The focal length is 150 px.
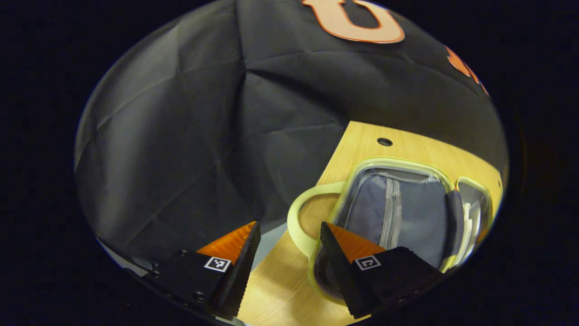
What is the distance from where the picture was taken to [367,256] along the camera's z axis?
0.230 ft

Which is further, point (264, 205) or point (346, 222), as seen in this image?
point (264, 205)

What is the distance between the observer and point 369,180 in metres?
0.27

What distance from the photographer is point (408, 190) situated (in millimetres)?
224

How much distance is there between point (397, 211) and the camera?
198 mm

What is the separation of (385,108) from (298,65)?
37.8 cm

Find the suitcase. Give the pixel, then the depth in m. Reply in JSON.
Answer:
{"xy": [398, 213], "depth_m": 0.195}

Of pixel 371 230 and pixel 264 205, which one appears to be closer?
pixel 371 230

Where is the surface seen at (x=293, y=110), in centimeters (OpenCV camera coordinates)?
(2.2, -26.4, 57.1)

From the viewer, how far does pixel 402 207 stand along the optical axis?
201mm

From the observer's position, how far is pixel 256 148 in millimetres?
640

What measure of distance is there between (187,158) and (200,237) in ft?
1.46

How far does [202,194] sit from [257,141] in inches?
13.90

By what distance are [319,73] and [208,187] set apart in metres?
0.66

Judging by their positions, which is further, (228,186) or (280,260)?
(228,186)

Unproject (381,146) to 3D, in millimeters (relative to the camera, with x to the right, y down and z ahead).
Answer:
(321, -78, 425)

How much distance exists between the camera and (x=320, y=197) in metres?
0.27

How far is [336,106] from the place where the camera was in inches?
20.97
